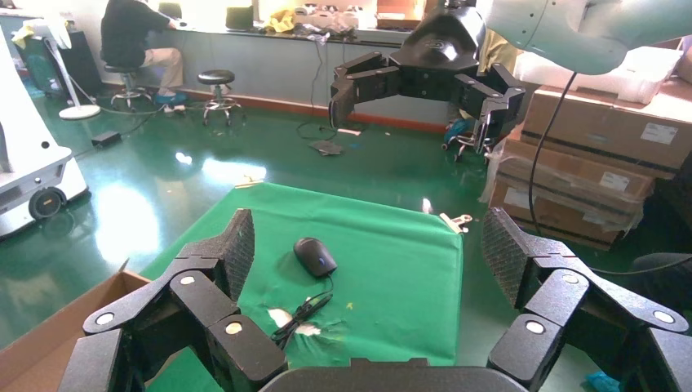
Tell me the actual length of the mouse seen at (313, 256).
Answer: Best guess, 0.093m.
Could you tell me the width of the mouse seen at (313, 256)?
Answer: 0.057m, roughly.
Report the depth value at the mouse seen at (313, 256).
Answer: It's about 0.675m away.
